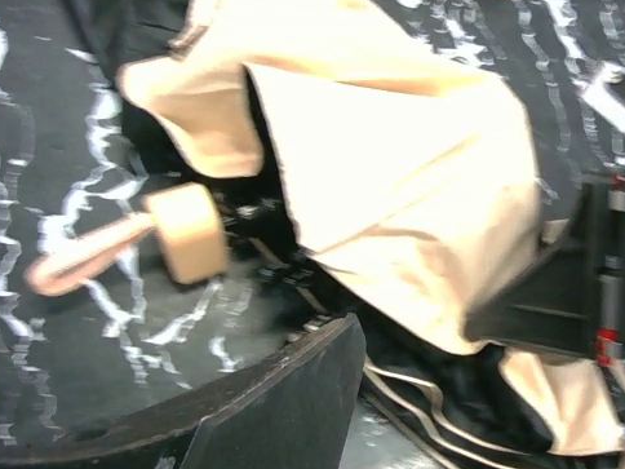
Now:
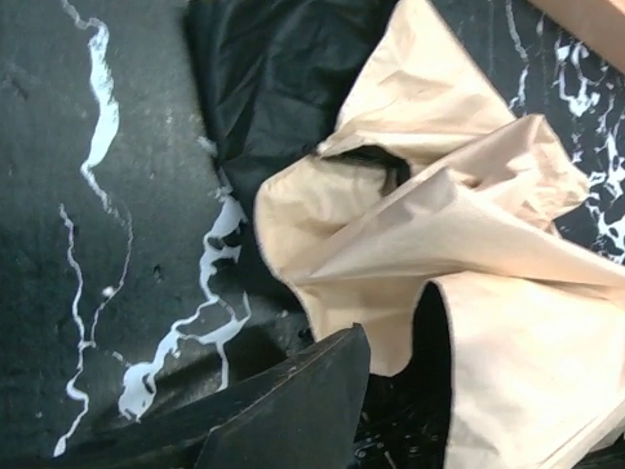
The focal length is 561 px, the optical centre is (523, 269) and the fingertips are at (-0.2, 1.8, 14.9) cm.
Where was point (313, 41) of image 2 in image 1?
out of view
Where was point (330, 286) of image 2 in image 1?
[186, 109]
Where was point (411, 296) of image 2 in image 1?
[248, 100]
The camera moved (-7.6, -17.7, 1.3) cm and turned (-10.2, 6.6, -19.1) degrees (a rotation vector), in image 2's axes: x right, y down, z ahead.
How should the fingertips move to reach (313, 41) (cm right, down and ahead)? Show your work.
Match in image 1: out of view, so can't triangulate
Estimated depth ≈ 22.9 cm
Right of the camera ≈ -8.7 cm
Down from the camera ≈ -9.4 cm
Offset = (right, down, depth) − fingertips = (-8.7, -9.4, 22.9) − (-0.2, 1.8, 14.9) = (-8.5, -11.2, 8.0) cm
Is that point where the fingertips would close? no
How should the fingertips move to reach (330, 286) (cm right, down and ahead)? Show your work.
Match in image 1: (186, 109)
Lens distortion: small
With the camera's turn undone = (186, 109) rotated by (10.2, -6.6, 19.1) degrees = (159, -158)
Parallax in y = -158 − 286 = -444 px
Pixels from centre = -158 − 269 = -427 px
Depth = (focal length × move down − pixels from centre × move ahead) / parallax = (561 × (-17.7) − (-427) × 1.3) / (-444) = (-9929.7 − (-555.1)) / (-444) = -9374.6 / (-444) = 21.1 cm
Right of the camera = (x − centre x) × depth / focal length = (330 − 523) × 21.1 / 561 = -7.3 cm
Down from the camera = (y − centre y) × depth / focal length = (286 − 269) × 21.1 / 561 = 0.6 cm
Offset = (right, down, depth) − fingertips = (-7.3, 0.6, 21.1) − (-0.2, 1.8, 14.9) = (-7.1, -1.2, 6.2) cm
Is that point where the fingertips would close? no
